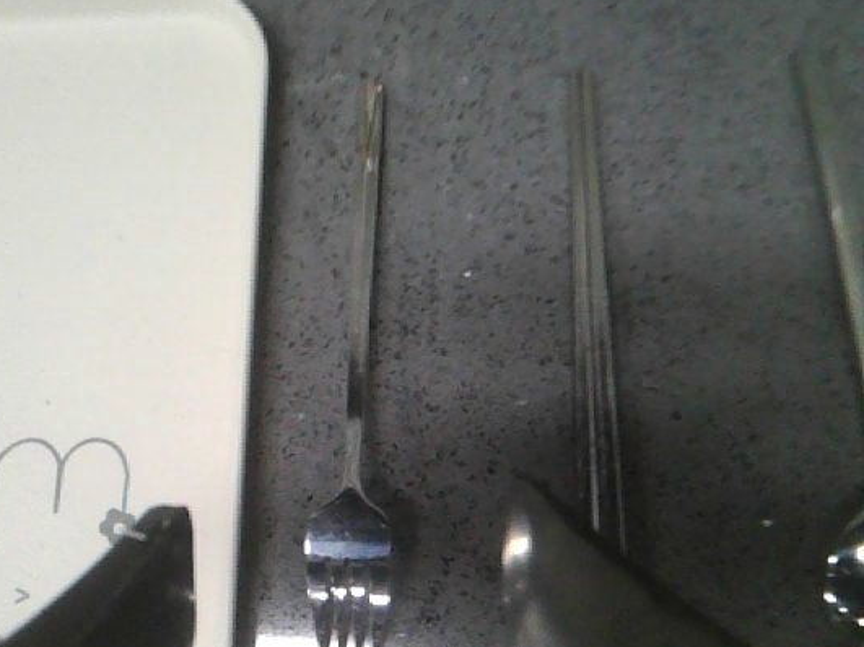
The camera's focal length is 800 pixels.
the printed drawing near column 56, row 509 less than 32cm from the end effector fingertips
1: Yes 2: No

1: Yes

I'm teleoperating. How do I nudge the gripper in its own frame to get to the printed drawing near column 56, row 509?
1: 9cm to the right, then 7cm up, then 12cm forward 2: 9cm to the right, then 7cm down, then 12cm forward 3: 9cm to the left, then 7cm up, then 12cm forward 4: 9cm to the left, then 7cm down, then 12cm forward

4: 9cm to the left, then 7cm down, then 12cm forward

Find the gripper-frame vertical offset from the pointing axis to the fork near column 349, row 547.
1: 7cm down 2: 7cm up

1: 7cm down

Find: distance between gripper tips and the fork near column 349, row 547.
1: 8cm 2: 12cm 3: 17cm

2: 12cm

